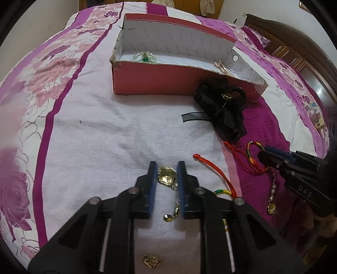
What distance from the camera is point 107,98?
0.469ft

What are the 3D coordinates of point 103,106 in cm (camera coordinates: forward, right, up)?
(13.6, -7.4, 3.3)

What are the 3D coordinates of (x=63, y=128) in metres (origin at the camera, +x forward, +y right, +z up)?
(0.109, -0.113, 0.007)

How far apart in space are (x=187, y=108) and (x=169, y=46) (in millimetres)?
190

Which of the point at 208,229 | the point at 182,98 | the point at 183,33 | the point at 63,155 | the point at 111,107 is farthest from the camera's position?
the point at 183,33

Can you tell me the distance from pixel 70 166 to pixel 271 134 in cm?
28.6

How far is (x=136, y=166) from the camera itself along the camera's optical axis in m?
0.109

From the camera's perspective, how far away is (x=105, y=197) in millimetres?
90

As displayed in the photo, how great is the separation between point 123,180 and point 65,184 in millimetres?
58

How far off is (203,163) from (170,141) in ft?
0.127

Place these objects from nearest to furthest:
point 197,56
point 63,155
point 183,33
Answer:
1. point 63,155
2. point 183,33
3. point 197,56

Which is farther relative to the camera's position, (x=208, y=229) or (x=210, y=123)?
(x=210, y=123)

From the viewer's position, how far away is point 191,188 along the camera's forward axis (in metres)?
0.082

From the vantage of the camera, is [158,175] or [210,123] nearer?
[158,175]

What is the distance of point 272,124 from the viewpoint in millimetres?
188

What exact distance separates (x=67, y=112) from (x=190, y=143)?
0.147 meters

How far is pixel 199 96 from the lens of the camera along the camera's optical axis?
0.503ft

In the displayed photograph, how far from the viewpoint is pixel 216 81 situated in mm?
144

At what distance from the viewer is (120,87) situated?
0.141m

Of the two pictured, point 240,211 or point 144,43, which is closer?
point 240,211

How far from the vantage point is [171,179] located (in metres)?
0.110

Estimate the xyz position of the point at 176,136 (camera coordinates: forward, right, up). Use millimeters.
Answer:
(133, 10, -2)

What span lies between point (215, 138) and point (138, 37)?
24.7 cm
